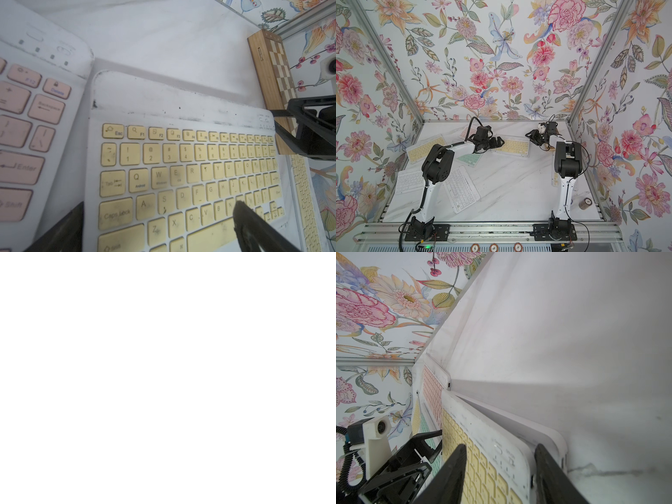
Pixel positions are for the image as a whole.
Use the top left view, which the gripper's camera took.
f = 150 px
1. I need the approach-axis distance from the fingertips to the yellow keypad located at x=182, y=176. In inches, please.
1.2in
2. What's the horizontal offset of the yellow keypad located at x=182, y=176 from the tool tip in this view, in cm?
1.6cm right
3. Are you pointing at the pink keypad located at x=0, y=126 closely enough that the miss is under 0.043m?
no
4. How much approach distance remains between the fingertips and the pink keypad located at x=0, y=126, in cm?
0.7cm
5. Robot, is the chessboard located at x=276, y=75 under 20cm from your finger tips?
no
